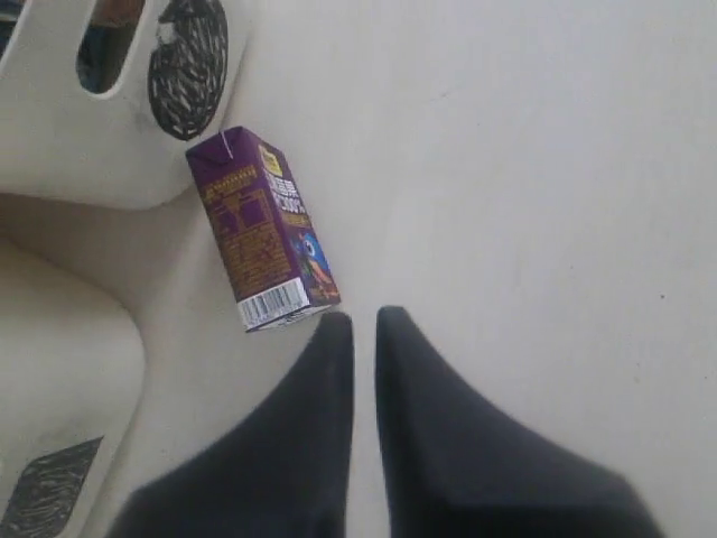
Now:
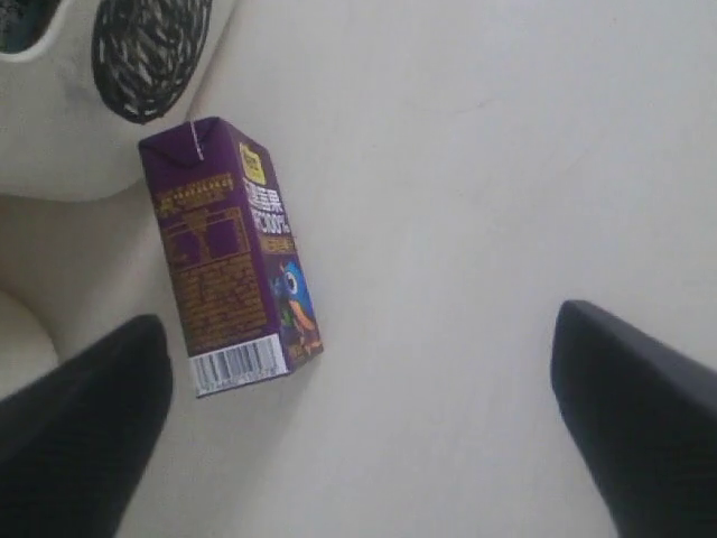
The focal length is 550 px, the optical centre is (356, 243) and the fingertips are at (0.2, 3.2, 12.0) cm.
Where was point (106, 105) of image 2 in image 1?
[161, 127]
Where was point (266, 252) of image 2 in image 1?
[286, 223]
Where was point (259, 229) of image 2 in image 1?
[279, 206]
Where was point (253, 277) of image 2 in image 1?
[278, 238]
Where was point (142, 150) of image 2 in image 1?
[189, 158]
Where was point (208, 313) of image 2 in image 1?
[248, 268]
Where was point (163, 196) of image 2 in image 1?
[206, 188]
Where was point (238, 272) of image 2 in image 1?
[266, 235]
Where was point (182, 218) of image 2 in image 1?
[222, 201]
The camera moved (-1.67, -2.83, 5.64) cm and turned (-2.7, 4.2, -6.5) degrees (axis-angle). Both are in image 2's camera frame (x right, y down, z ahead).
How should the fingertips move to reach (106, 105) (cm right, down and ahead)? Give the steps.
Match in image 1: (161, 127)
Lens distortion: small
With the camera's turn undone = (161, 127) rotated by (2.7, -4.2, 6.5) degrees = (128, 71)
Disparity in y = 71 - 105 = -34 px
Pixels from centre = 71 - 243 = -172 px
Depth = (focal length * move down - pixels from centre * move ahead) / disparity = (550 * (-2.83) - (-172) * 5.64) / (-34) = (-1556.5 - (-970.08)) / (-34) = -586.42 / (-34) = 17.2 cm
Right of the camera = (x - centre x) * depth / focal length = (106 - 356) * 17.2 / 550 = -7.8 cm
Down from the camera = (y - centre y) * depth / focal length = (105 - 243) * 17.2 / 550 = -4.3 cm
Offset = (right, down, depth) - fingertips = (-7.8, -4.3, 17.2) - (0.2, 3.2, 12.0) = (-8.0, -7.5, 5.2) cm
If I closed now, would that point be between the fingertips? no
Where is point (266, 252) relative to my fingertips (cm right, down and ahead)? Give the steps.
Match in image 1: (286, 223)
Lens distortion: small
With the camera's turn undone = (286, 223) rotated by (2.7, -4.2, 6.5) degrees = (249, 186)
Disparity in y = 186 - 252 = -66 px
Pixels from centre = 186 - 243 = -57 px
Depth = (focal length * move down - pixels from centre * move ahead) / disparity = (550 * (-2.83) - (-57) * 5.64) / (-66) = (-1556.5 - (-321.48)) / (-66) = -1235.02 / (-66) = 18.7 cm
Right of the camera = (x - centre x) * depth / focal length = (266 - 356) * 18.7 / 550 = -3.1 cm
Down from the camera = (y - centre y) * depth / focal length = (252 - 243) * 18.7 / 550 = 0.3 cm
Offset = (right, down, depth) - fingertips = (-3.1, 0.3, 18.7) - (0.2, 3.2, 12.0) = (-3.3, -2.9, 6.7) cm
If I closed now, would that point be between the fingertips? no
